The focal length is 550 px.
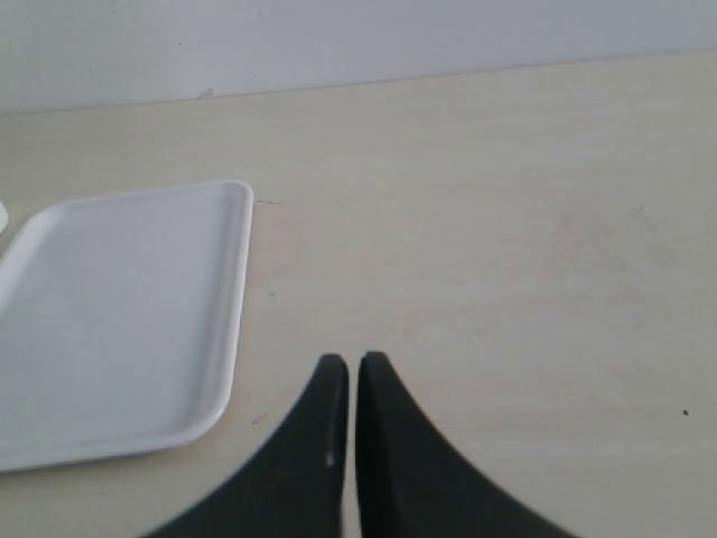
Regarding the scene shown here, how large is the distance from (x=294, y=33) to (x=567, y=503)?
54.2cm

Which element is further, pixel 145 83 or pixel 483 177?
pixel 145 83

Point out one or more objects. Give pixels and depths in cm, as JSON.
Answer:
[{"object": "tray", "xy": [113, 315], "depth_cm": 38.6}]

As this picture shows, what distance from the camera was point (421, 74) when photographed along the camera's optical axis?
65.5cm

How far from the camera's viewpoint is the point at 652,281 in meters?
0.354

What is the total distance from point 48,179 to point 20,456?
33.5 cm

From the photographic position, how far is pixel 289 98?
65.6cm

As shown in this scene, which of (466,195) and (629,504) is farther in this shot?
(466,195)

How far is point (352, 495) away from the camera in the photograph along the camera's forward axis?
270 mm

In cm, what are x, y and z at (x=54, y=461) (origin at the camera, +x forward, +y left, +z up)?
(29.8, 16.1, -11.5)

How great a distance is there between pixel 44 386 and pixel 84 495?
91 mm

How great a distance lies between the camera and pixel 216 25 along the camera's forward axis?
2.040 feet

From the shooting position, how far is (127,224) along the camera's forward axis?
1.556 ft

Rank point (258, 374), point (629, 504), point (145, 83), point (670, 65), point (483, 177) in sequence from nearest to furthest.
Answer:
point (629, 504) < point (258, 374) < point (483, 177) < point (670, 65) < point (145, 83)

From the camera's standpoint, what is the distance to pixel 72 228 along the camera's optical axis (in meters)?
0.475

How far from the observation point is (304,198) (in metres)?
0.478

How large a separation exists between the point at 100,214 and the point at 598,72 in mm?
535

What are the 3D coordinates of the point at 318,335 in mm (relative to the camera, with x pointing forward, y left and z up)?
(349, 24, -57)
